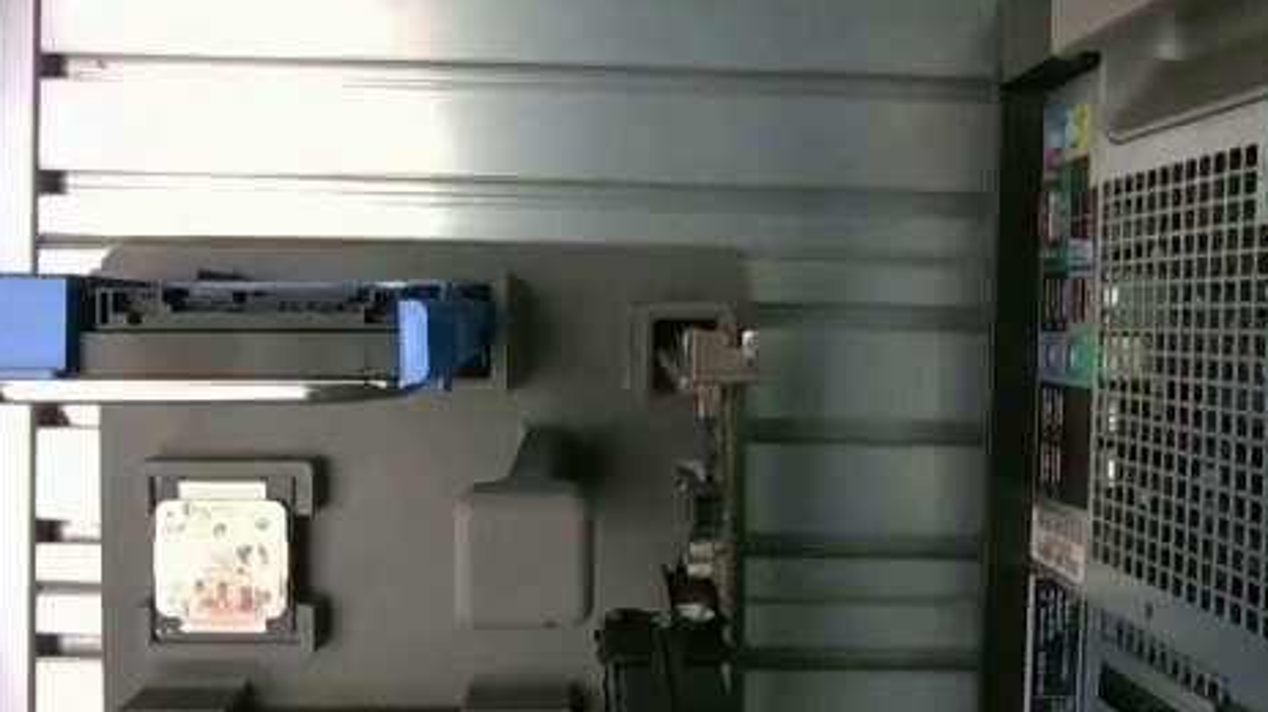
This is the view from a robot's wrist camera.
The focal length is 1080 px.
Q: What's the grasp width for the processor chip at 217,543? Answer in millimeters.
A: 44 mm
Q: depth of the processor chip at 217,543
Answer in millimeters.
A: 350 mm
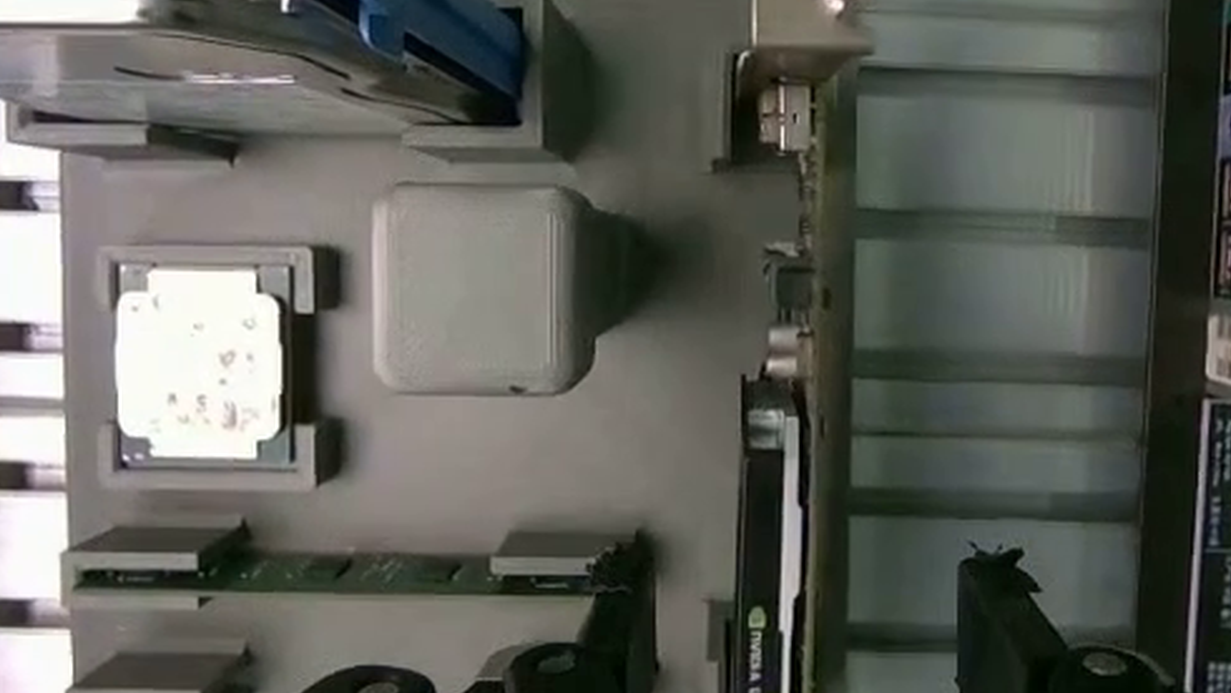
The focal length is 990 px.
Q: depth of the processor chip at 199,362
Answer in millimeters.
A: 257 mm
